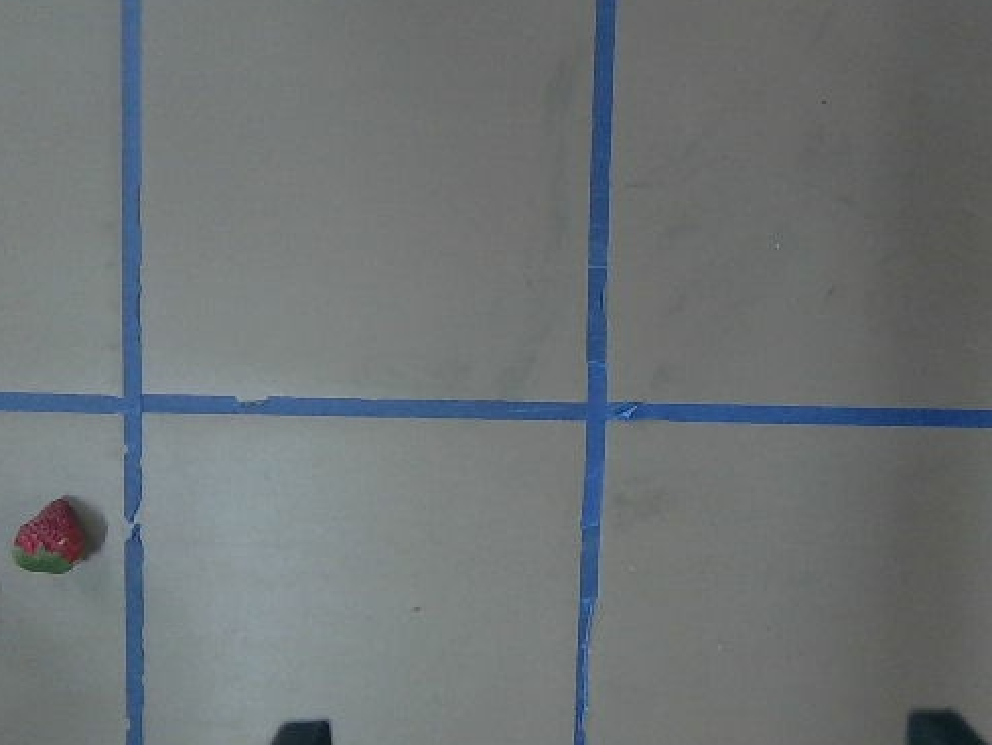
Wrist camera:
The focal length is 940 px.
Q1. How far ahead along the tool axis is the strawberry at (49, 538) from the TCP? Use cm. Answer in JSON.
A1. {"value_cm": 30.6}

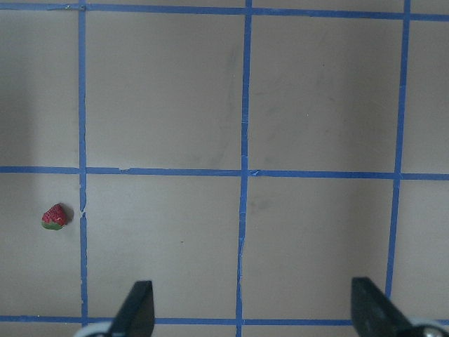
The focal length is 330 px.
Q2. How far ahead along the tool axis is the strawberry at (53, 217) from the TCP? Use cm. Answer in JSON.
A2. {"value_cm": 30.5}

